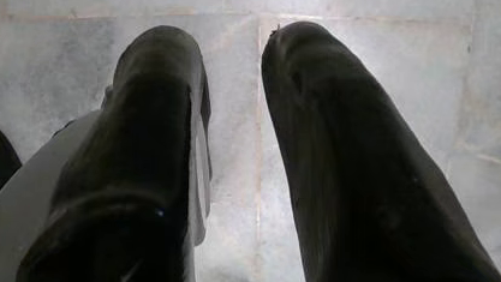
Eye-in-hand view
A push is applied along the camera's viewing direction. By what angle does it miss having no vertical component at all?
Around 75°.
